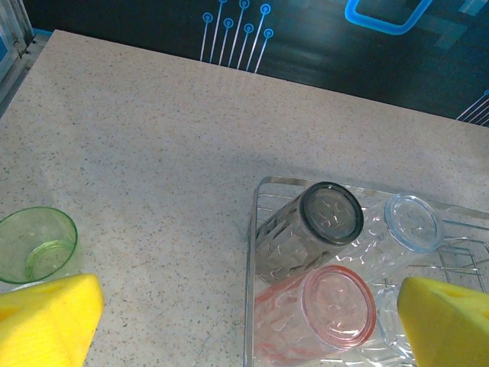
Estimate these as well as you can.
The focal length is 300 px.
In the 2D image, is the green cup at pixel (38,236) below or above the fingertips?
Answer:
above
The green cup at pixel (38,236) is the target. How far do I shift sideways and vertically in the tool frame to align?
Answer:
left: 24.4 centimeters, down: 13.8 centimeters
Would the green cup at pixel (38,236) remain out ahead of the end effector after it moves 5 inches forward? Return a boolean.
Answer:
true
